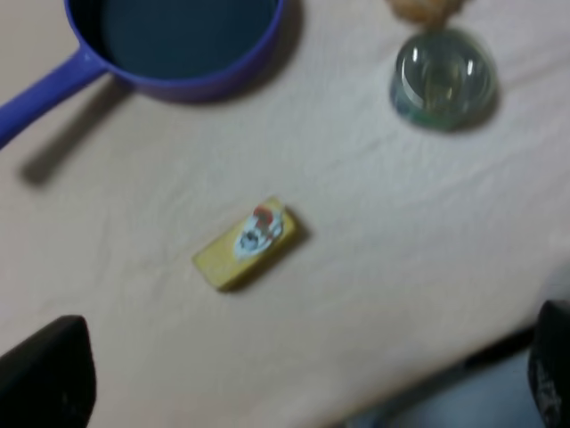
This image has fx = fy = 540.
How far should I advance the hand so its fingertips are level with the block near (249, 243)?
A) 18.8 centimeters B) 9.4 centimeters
A
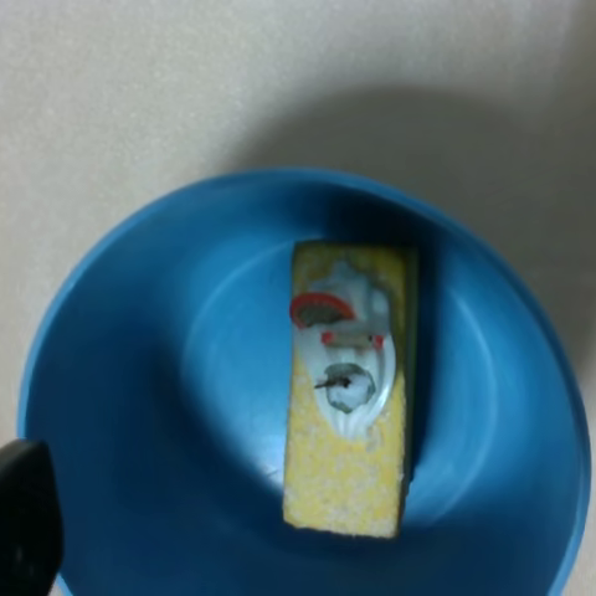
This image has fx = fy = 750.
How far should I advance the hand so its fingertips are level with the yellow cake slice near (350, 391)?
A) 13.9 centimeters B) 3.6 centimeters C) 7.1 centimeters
B
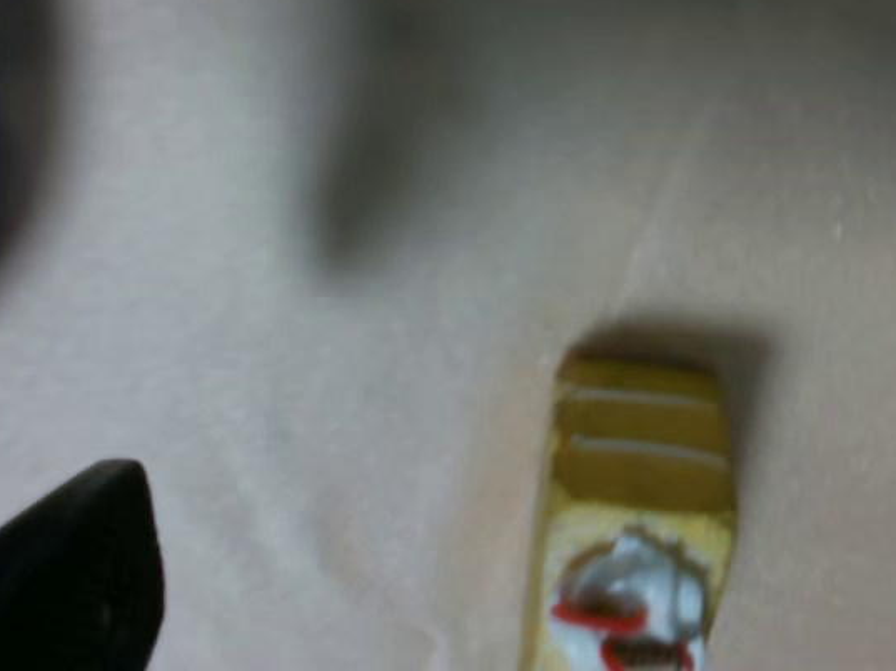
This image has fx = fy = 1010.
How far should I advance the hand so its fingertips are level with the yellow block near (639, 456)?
1.7 centimeters
